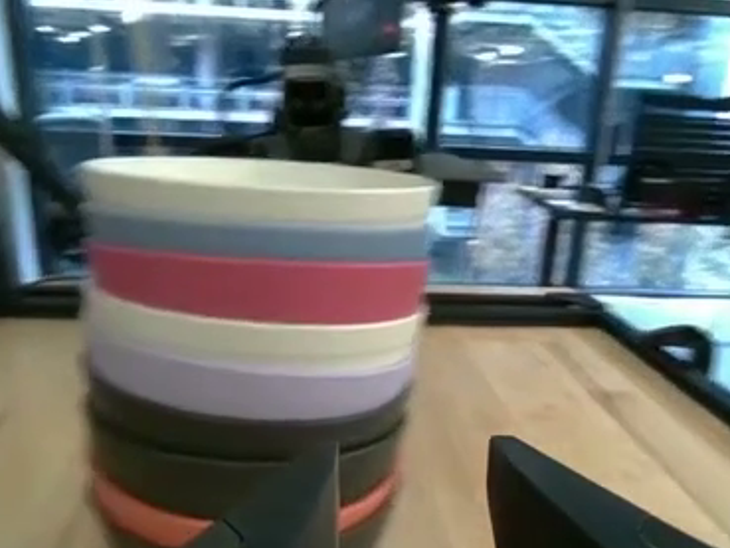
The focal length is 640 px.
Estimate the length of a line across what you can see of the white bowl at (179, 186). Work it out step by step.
Real size ≈ 13.1 cm
Opposite edges: (83, 184), (435, 198)
Size in pixels = √((435 - 83)² + (198 - 184)²) = 352 px
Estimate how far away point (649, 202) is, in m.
2.423
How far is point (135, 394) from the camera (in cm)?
23.9
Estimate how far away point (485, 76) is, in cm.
359.9
